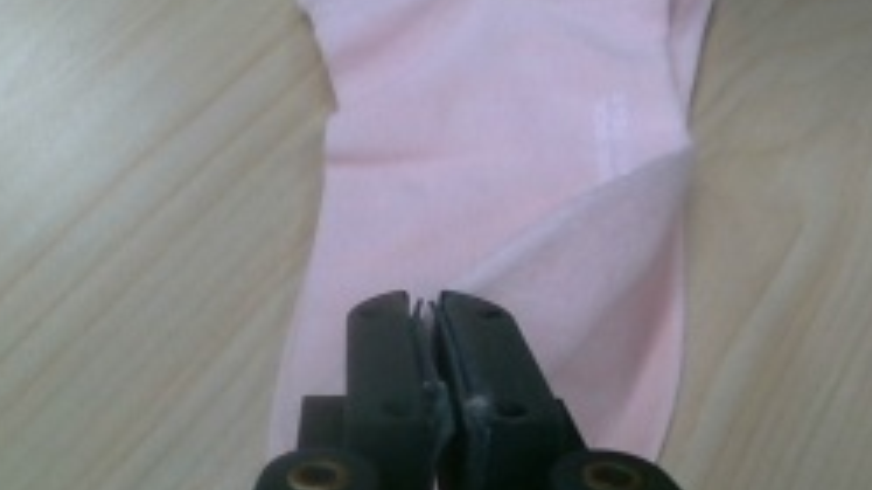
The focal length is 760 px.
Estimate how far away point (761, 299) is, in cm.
15.9
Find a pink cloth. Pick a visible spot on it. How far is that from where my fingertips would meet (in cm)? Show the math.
Where the fingertips would meet: at (415, 358), depth ≈ 11.4 cm
Pink cloth: at (513, 12), depth ≈ 19.9 cm
Ahead = object depth - fingertip depth = 19.9 - 11.4 = 8.5 cm
Right of the fingertips ≈ 3.3 cm
Down from the fingertips ≈ -8.5 cm
Distance = sqrt(ahead^2 + right^2 + down^2) = sqrt(8.5^2 + 3.3^2 + (-8.5)^2) = 12.5 cm
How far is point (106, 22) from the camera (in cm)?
22.1
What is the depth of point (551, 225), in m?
0.161
